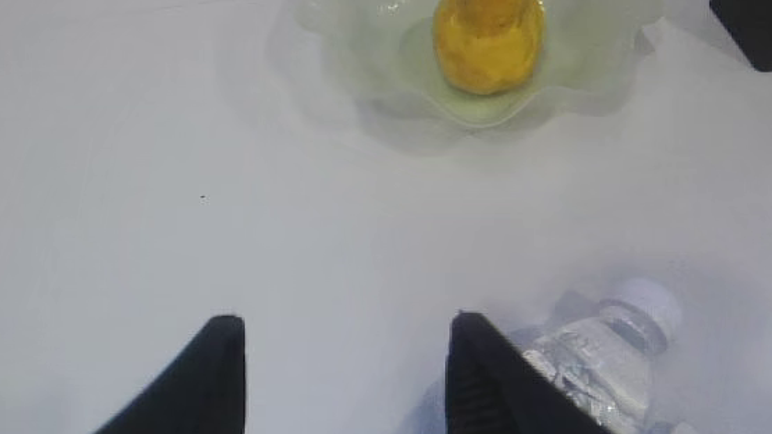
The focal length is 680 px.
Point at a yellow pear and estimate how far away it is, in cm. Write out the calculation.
Position in the image: (490, 28)
Opposite edges: (433, 28), (544, 28)
Apparent span = 544 - 433 = 111 px
True span ~ 6.7 cm
Depth = focal length * true span / apparent span = 680 * 6.7 / 111 = 41.0 cm
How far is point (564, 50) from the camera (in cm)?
46.0
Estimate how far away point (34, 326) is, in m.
0.37
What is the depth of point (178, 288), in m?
0.38
